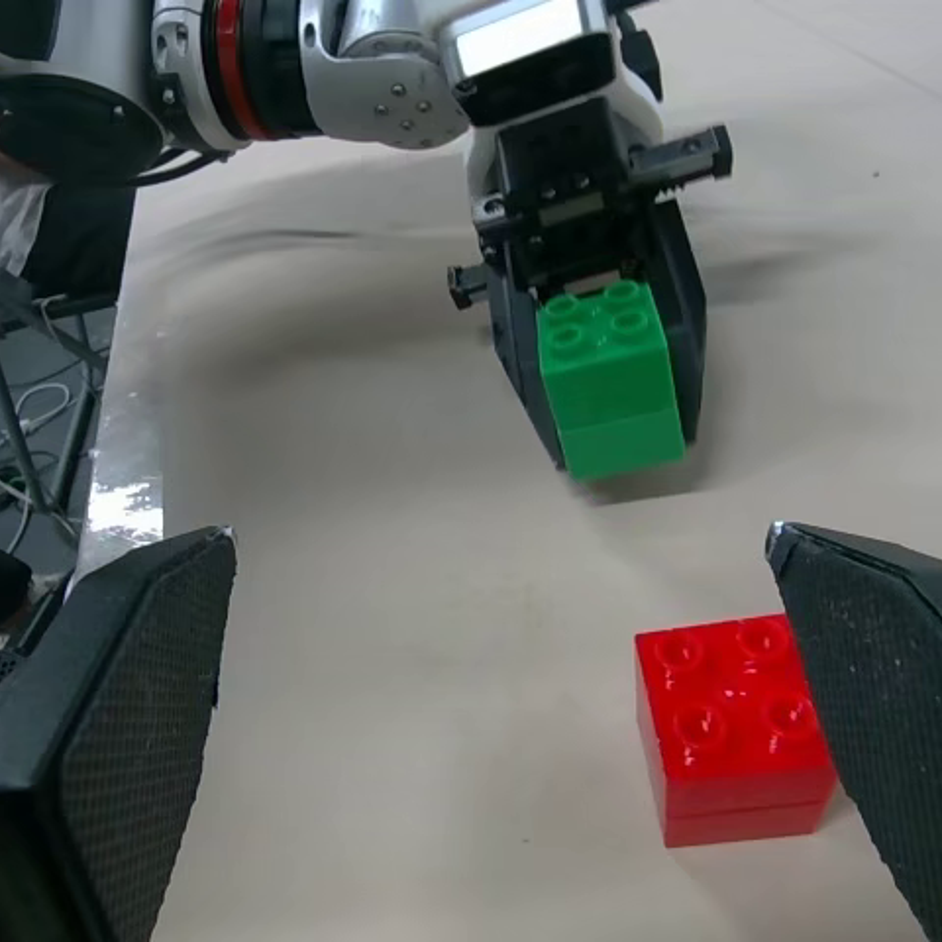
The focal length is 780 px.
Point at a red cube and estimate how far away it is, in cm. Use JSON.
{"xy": [729, 727], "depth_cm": 13.9}
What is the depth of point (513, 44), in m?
0.18
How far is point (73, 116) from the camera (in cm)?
27.1
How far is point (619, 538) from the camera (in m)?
0.21
